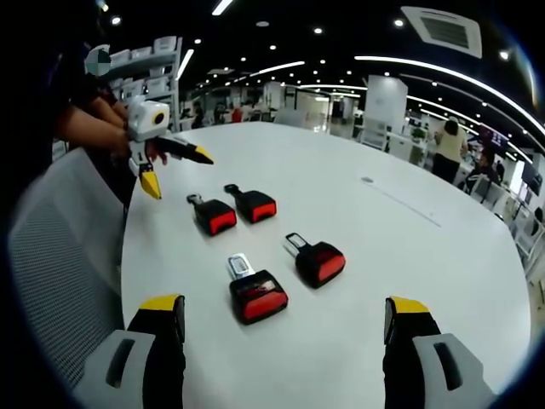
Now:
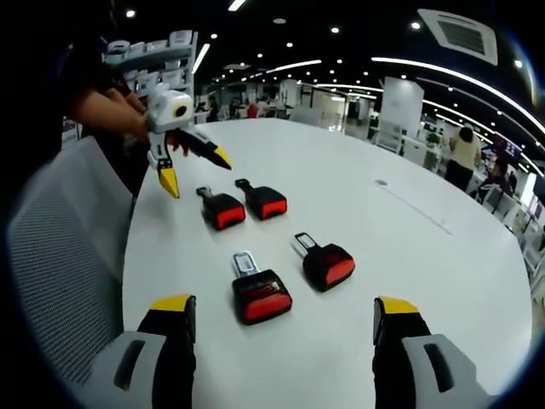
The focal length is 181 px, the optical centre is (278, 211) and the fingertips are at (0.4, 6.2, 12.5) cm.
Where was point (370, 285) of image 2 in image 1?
[363, 281]
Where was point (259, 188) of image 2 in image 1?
[248, 193]
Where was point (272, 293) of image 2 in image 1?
[268, 292]
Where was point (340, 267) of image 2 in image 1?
[331, 263]
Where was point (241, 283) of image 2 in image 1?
[237, 284]
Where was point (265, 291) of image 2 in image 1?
[261, 290]
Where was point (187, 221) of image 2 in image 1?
[180, 228]
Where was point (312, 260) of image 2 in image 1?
[304, 258]
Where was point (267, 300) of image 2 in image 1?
[264, 299]
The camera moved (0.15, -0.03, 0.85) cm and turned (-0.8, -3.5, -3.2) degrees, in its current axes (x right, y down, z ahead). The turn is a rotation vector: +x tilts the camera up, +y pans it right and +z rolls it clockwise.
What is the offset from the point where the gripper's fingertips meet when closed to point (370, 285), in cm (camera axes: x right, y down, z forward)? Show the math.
In image 1: (363, 281)
Lens distortion: too large to triangulate
Depth by eye ≈ 19.1 cm
Right of the camera ≈ 11.5 cm
Down from the camera ≈ 9.3 cm
Offset = (right, down, depth) − fingertips = (11.5, 9.3, 19.1) − (0.4, 6.2, 12.5) = (11.1, 3.1, 6.6) cm
Between the fingers? no
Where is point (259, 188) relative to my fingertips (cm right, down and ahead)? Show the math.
In image 1: (248, 193)
Lens distortion: small
Corrected for the turn = (248, 193) rotated by (0.8, 3.5, 3.2) degrees = (260, 189)
Disparity in x = 260 − 259 = 1 px, too small to triangulate
Depth by eye ≈ 32.0 cm
Right of the camera = (x − centre x) × depth ÷ focal length = (259 − 278) × 32.0 ÷ 181 = -3.4 cm
Down from the camera = (y − centre y) × depth ÷ focal length = (188 − 211) × 32.0 ÷ 181 = -4.1 cm
Offset = (right, down, depth) − fingertips = (-3.4, -4.1, 32.0) − (0.4, 6.2, 12.5) = (-3.8, -10.3, 19.5) cm
Between the fingers? no
